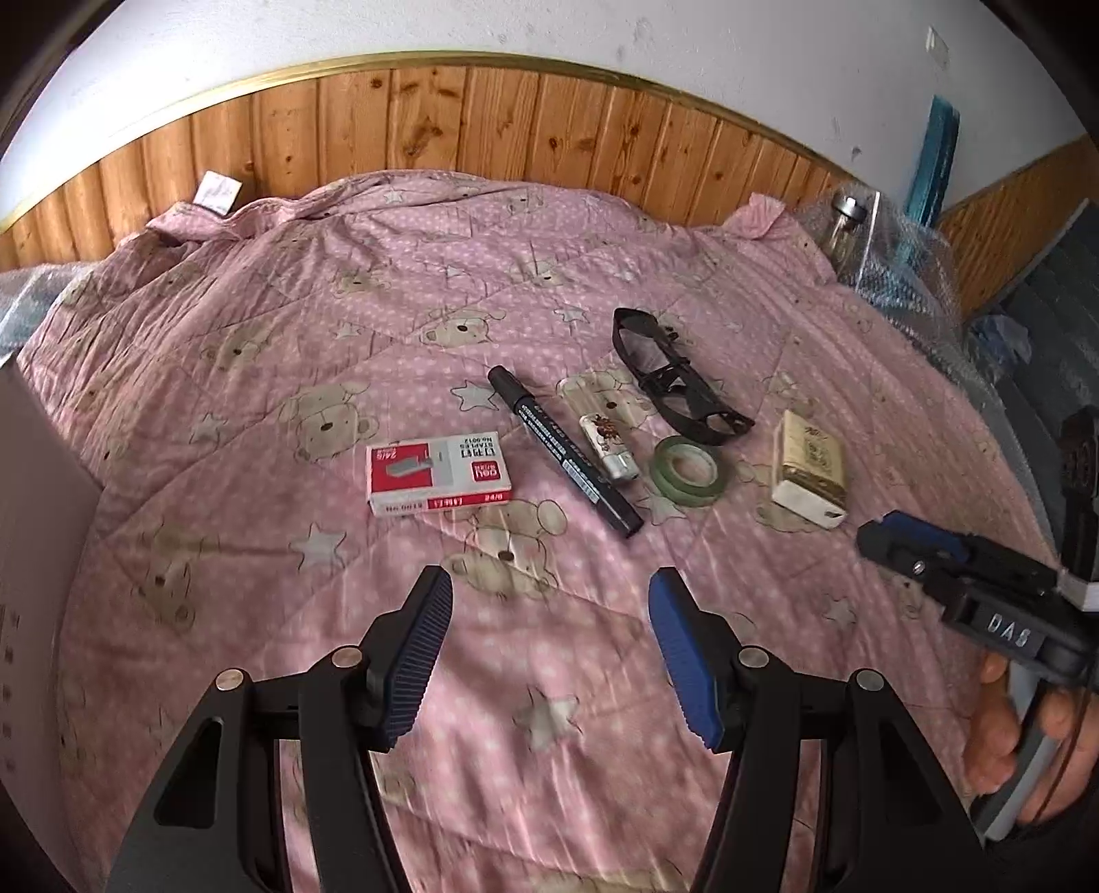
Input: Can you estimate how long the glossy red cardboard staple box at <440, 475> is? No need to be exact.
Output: Roughly 69 mm
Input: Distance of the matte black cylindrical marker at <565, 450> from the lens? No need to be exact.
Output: Roughly 231 mm
